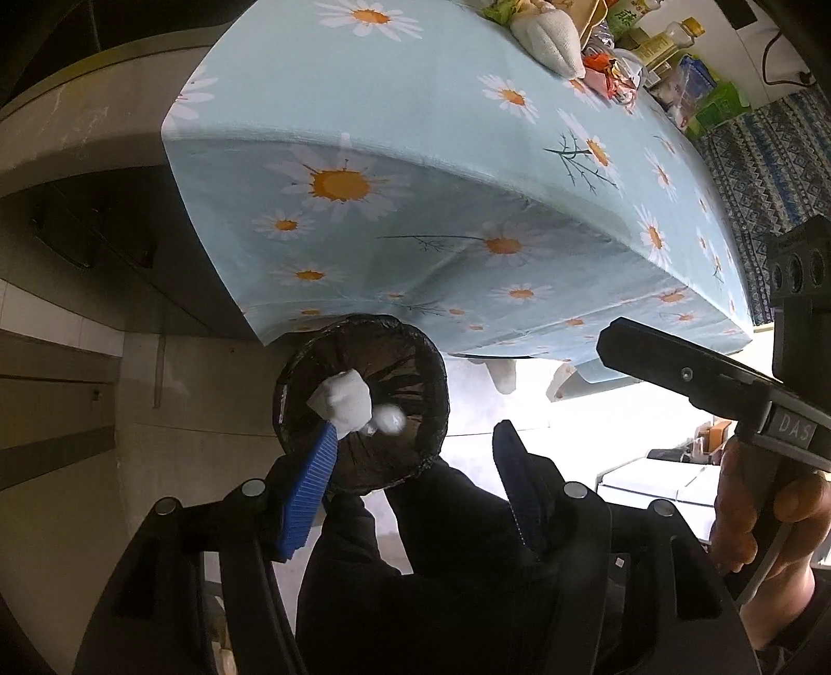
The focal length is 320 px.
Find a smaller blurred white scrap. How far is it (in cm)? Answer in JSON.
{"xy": [390, 418], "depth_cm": 49.9}
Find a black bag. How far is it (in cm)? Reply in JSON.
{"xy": [416, 374], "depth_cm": 50.0}
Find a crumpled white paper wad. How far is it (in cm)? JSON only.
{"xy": [344, 401], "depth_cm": 45.7}
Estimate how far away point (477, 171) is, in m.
0.121
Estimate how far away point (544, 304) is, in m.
0.299
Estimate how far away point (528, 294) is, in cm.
27.5
